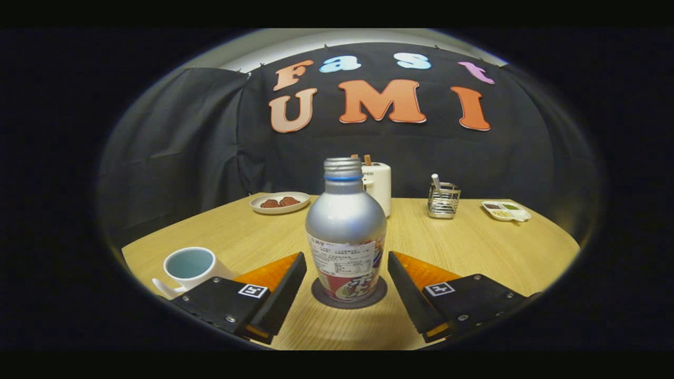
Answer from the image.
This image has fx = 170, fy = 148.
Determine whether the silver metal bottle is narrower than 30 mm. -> no
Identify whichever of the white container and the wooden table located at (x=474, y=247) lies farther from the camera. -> Checking the white container against the wooden table, the farther from the camera turns out to be the white container.
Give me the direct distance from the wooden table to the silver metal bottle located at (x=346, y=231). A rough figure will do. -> The actual distance between the wooden table and the silver metal bottle is close to 291 mm.
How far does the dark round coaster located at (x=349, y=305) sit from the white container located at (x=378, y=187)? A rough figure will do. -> The white container and the dark round coaster sit about 299 mm from each other.
